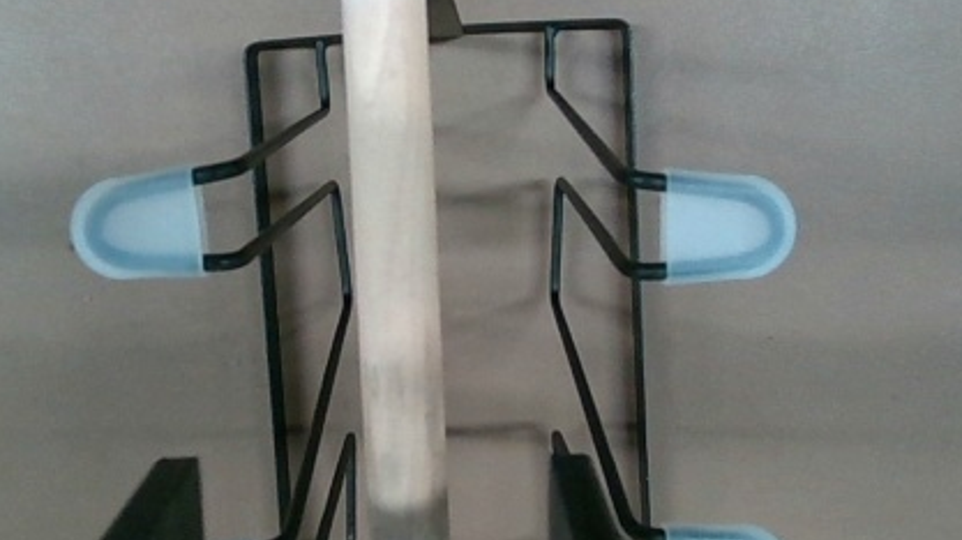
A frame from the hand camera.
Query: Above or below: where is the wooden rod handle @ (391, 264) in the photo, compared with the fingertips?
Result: above
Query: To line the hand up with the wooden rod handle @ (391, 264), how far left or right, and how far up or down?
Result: right by 0.004 m and up by 0.048 m
